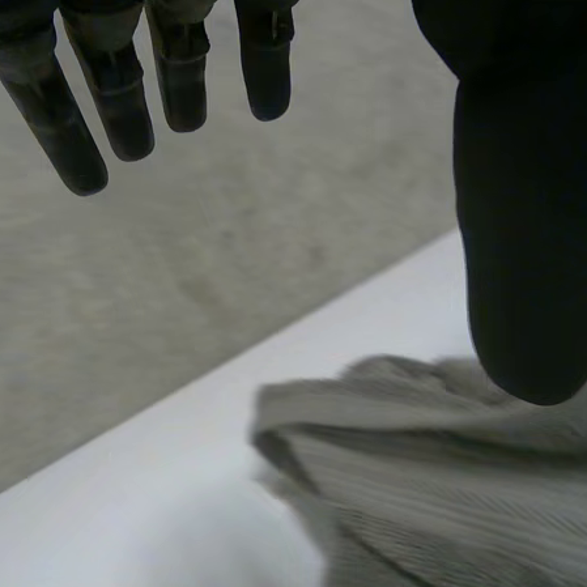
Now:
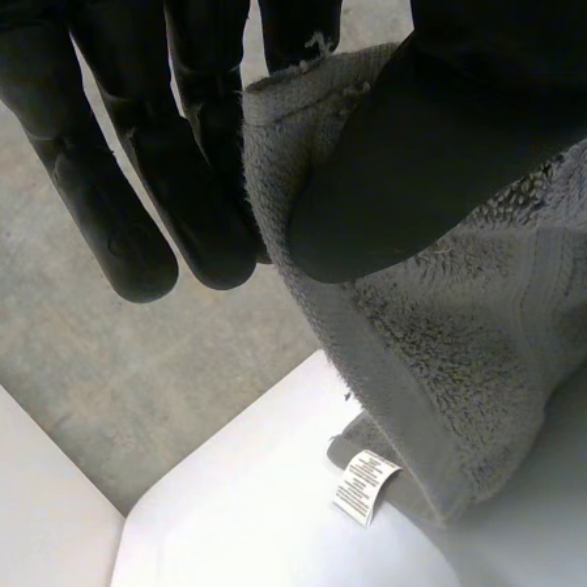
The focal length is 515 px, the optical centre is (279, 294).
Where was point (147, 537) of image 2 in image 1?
out of view
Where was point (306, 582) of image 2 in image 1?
out of view
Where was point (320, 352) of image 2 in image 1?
[26, 485]
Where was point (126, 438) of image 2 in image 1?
out of view
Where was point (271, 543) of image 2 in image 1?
out of view
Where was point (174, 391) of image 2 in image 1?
out of view
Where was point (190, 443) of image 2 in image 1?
out of view
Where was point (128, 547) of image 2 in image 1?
out of view
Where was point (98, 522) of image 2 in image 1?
out of view
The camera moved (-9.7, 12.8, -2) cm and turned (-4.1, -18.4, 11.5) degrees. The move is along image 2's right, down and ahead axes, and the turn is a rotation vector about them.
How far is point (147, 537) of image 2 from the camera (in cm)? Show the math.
Match in image 1: out of view, so can't triangulate
Estimated depth ≈ 52.7 cm
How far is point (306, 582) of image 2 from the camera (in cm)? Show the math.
Match in image 1: out of view, so can't triangulate
Estimated depth ≈ 31.0 cm
